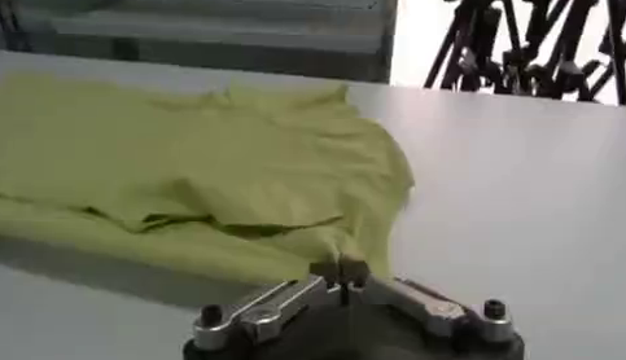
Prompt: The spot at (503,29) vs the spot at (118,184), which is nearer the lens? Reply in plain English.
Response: Going with the spot at (118,184).

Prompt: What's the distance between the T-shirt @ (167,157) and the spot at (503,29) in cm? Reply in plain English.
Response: I get 114.8 cm.

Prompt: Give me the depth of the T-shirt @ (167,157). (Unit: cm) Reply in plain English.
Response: 38.7 cm.

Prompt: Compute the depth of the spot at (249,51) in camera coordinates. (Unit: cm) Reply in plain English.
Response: 144.1 cm, roughly.

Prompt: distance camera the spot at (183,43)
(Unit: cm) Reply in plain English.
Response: Estimated at 146.9 cm.

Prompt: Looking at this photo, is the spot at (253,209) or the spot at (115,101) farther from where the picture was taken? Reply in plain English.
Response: The spot at (115,101) is deeper.

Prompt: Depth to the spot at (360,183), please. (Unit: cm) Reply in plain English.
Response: Roughly 34.6 cm from the viewpoint.

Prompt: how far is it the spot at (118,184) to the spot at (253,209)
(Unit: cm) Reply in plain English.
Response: I'd say 12.0 cm.

